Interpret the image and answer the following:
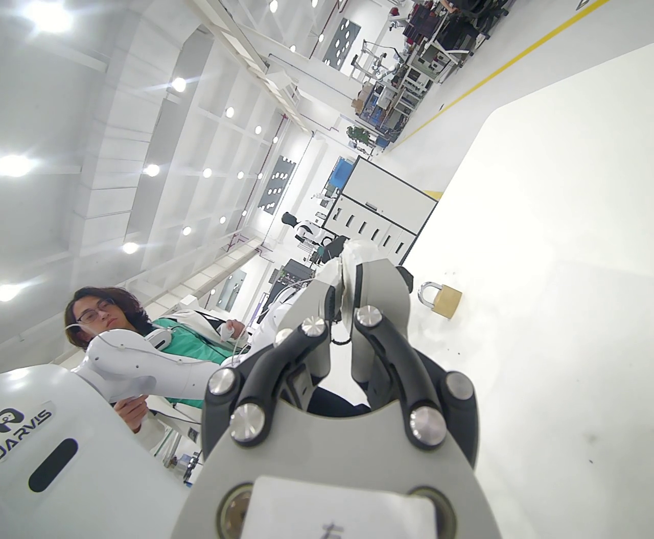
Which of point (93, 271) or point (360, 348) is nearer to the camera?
point (360, 348)

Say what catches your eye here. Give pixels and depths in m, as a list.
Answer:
- padlock (444, 300): 0.370 m

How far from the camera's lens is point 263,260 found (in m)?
6.066

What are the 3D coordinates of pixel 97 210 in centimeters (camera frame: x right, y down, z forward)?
(-340.0, -66.4, 327.4)

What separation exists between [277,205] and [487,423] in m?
6.463

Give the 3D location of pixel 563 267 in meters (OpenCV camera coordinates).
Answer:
(0.233, 0.011, 0.236)

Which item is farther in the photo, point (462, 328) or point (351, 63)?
point (351, 63)

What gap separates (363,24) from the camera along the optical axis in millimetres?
5305

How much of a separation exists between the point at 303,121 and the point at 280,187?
5.518ft

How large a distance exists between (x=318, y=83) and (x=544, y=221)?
5.942m

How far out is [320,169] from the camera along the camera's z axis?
606.3cm

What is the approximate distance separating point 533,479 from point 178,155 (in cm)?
520.2

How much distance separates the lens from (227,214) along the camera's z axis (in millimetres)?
5961

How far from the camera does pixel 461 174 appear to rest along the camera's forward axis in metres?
0.545

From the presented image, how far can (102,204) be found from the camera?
3302mm

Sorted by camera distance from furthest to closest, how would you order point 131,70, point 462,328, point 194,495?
1. point 131,70
2. point 462,328
3. point 194,495

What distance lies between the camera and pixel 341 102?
16.677ft

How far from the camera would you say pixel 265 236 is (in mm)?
6501
